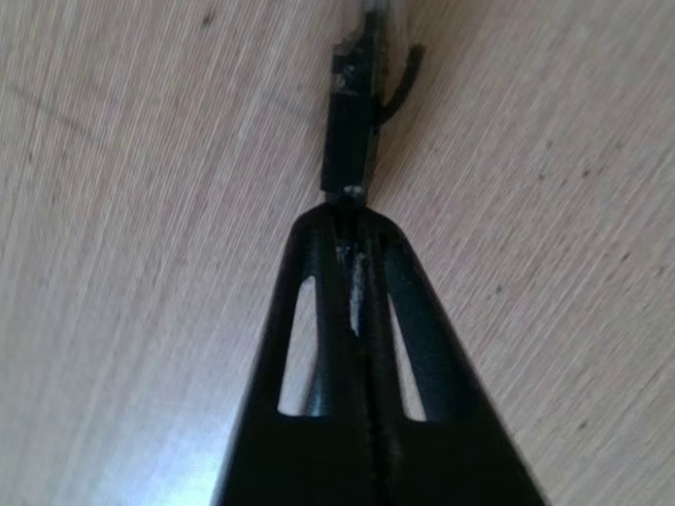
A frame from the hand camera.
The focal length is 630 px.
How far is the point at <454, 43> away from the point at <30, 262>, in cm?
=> Roughly 10.0 cm in a straight line.
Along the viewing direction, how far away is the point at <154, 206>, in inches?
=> Estimated at 5.2 in.
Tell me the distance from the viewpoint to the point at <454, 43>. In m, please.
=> 0.115 m or so.
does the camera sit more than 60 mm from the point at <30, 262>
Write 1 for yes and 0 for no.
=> 1
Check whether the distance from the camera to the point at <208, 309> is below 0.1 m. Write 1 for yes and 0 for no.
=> 0
